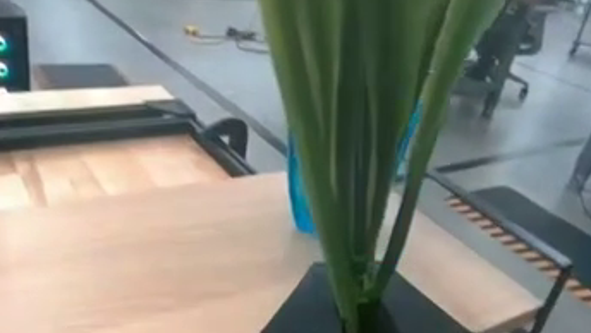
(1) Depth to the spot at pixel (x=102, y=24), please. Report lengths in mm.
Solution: about 3944 mm
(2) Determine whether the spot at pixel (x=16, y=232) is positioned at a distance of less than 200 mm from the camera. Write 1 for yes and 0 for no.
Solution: 0
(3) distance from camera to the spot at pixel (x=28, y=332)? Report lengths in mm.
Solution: about 248 mm
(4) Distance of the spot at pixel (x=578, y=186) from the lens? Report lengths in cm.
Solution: about 320.3 cm
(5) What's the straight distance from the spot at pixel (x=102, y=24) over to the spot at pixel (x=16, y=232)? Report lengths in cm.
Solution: about 396.3 cm
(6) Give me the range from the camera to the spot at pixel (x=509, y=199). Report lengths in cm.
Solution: about 288.5 cm
